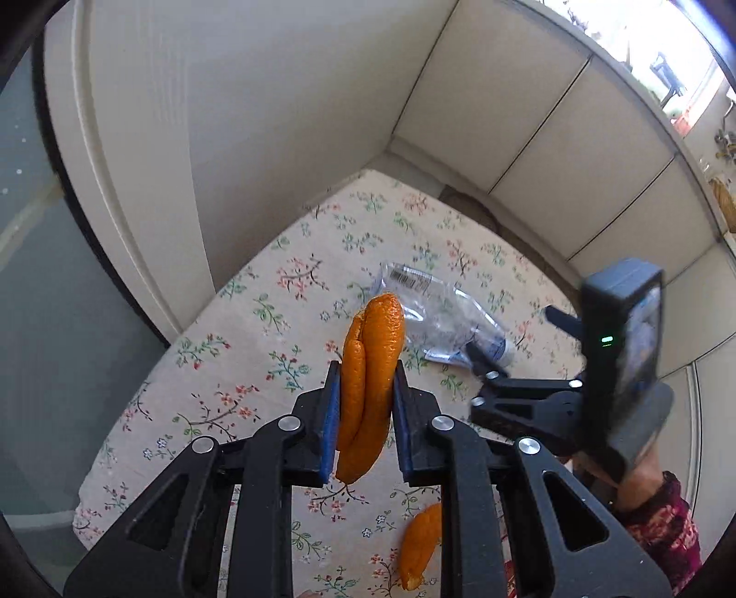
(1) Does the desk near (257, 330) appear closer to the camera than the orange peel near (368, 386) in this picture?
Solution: No
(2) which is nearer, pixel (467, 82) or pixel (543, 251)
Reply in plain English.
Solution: Pixel (467, 82) sits closer.
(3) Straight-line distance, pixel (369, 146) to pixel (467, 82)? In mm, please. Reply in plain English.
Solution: ~383 mm
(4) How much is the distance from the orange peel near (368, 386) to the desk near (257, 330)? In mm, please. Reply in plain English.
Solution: It's about 179 mm.
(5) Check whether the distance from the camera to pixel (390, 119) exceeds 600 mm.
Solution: Yes
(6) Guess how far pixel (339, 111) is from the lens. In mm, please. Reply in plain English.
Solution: Approximately 493 mm.
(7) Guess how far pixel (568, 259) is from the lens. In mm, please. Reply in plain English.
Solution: It's 883 mm away.
